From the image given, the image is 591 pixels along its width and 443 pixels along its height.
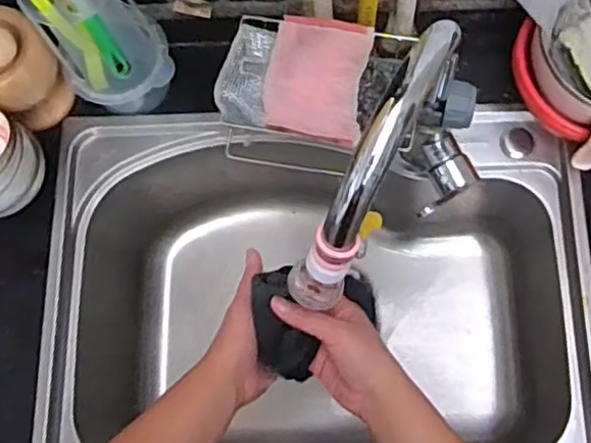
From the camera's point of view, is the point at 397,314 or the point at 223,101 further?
the point at 397,314

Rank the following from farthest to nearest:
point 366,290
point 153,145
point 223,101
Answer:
point 153,145, point 366,290, point 223,101

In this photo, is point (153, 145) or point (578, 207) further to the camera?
point (153, 145)

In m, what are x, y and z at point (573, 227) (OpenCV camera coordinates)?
(0.299, 0.006, 0.684)

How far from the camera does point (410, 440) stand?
474mm

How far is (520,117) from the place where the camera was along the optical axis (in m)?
0.725

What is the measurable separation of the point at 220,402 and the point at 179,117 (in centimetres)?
38.8

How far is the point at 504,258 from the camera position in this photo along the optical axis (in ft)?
2.779

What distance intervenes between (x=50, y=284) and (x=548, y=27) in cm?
57.6

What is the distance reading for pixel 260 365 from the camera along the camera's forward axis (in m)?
0.555

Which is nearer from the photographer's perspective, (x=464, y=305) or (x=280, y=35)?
(x=280, y=35)

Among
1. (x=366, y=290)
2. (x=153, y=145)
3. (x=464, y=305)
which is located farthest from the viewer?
(x=464, y=305)

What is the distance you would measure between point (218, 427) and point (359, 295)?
0.210 meters

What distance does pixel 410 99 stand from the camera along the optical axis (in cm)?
39.1

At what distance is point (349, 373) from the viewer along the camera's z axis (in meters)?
0.506

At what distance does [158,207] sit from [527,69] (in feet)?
1.617

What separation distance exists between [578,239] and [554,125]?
0.409ft

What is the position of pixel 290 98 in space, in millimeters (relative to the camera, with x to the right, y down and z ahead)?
(-3, -108, 578)

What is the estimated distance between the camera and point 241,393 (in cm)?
53.2

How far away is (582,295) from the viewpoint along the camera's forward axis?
65.9cm

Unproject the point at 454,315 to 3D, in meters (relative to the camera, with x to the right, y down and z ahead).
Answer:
(0.213, 0.126, 0.860)

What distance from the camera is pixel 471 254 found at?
85.4 cm

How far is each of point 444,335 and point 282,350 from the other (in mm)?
381
